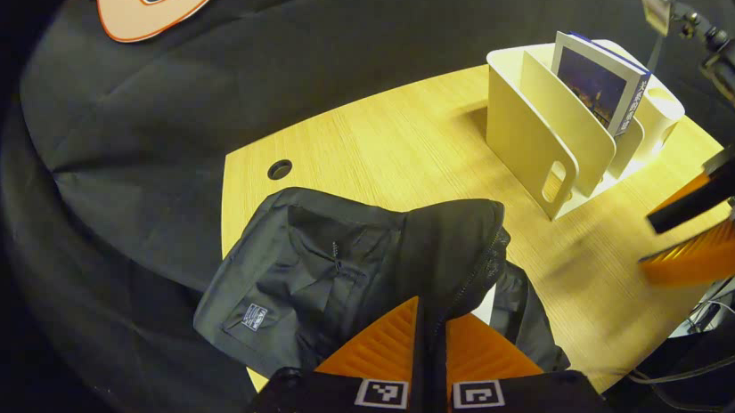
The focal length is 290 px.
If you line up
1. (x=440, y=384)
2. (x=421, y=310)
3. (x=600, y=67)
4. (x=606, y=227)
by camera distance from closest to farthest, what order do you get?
(x=440, y=384), (x=421, y=310), (x=600, y=67), (x=606, y=227)

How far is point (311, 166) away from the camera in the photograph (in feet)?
1.819

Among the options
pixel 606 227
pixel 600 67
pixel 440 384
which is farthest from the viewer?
pixel 606 227

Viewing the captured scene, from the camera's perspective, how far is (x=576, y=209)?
1.212 feet

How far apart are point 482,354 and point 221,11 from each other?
0.582 m

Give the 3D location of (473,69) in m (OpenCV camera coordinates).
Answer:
(0.257, -0.398, 0.612)

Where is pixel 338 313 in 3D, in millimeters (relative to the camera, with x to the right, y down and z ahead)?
(-40, 145, 318)

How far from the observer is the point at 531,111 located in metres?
0.305

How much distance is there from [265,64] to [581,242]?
0.655 m

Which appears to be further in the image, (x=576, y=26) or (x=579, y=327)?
(x=576, y=26)

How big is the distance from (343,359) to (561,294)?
359 mm

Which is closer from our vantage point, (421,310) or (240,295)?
(421,310)

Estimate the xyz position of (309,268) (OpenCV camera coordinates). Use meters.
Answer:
(-0.077, 0.090, 0.357)

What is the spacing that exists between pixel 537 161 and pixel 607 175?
187 mm

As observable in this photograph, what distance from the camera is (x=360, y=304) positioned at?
318 mm

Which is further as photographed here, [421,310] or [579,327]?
[579,327]

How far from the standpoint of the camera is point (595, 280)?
0.994 ft

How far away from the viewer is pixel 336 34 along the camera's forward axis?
0.446 m

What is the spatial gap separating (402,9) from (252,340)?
0.663 meters

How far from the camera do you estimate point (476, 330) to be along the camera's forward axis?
109 millimetres

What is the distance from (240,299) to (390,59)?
574mm

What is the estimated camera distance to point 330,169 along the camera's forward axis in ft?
1.763

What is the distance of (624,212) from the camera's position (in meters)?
0.336
